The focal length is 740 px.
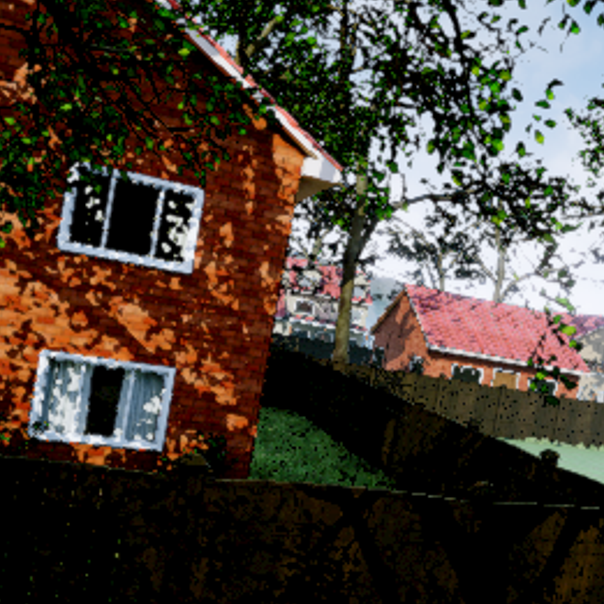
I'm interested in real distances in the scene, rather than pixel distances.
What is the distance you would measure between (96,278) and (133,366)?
59.4 inches

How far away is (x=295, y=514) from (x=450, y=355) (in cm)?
3361

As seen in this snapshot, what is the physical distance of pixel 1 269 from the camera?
489 inches

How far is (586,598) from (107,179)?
964 centimetres

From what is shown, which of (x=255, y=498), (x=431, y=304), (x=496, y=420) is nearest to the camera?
(x=255, y=498)

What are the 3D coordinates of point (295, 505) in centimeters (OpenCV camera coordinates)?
(-3, 220, 785)

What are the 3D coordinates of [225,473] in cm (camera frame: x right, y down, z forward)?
(-124, 305, 1314)

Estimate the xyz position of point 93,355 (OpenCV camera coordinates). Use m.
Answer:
(-3.21, 0.95, 12.69)

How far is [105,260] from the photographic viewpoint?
12.7m

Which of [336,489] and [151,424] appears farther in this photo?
[151,424]

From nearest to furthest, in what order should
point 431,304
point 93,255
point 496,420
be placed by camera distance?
point 93,255 → point 496,420 → point 431,304

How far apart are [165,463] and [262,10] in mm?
11813

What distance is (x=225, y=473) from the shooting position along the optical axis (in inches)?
517

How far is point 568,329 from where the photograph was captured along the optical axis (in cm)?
711

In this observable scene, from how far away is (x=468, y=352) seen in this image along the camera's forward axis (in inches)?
1572

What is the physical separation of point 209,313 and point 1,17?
17.1ft

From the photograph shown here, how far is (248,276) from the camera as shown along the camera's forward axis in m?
13.2

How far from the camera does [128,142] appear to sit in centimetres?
1276

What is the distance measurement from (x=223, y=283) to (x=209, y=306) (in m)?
0.46

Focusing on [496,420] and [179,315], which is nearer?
[179,315]

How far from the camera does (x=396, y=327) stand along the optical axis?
151 ft

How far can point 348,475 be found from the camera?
18948mm

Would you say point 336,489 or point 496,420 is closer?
point 336,489
